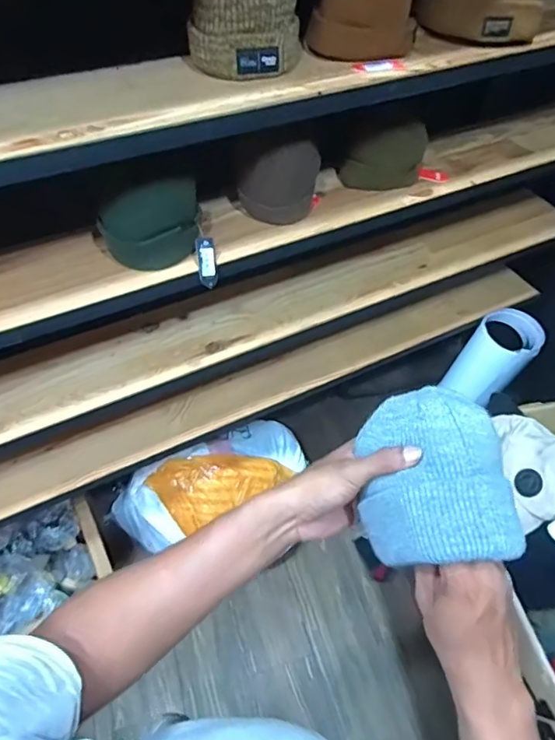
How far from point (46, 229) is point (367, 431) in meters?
0.628

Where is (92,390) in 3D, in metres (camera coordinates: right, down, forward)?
(-0.338, 0.037, 0.924)

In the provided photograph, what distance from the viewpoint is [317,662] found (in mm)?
1383

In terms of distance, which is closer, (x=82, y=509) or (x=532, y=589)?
(x=532, y=589)

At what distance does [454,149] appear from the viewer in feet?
3.374

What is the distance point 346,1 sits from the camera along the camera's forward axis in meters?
0.659

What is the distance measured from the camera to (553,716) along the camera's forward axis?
0.714m

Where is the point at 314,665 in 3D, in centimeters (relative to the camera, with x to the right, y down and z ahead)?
(10.2, 81.3, 137.5)

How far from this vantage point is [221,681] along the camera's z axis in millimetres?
1361

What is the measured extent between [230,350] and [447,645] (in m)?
0.686

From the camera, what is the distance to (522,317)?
133.9 cm

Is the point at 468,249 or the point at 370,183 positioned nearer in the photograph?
the point at 370,183

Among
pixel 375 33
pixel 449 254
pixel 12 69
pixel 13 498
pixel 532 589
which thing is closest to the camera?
pixel 12 69

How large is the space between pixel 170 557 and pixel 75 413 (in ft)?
1.704

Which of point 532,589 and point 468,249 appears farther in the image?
point 468,249

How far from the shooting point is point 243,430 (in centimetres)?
146.5

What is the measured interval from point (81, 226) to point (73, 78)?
228 millimetres

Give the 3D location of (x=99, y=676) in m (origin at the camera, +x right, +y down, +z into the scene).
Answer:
(-0.150, 0.258, 0.422)

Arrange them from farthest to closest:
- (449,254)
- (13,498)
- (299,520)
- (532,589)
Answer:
(449,254) > (13,498) > (532,589) > (299,520)

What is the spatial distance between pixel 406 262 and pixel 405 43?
0.479m

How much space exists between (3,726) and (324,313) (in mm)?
822

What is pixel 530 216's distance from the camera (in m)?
1.236

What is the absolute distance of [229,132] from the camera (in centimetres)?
63.7
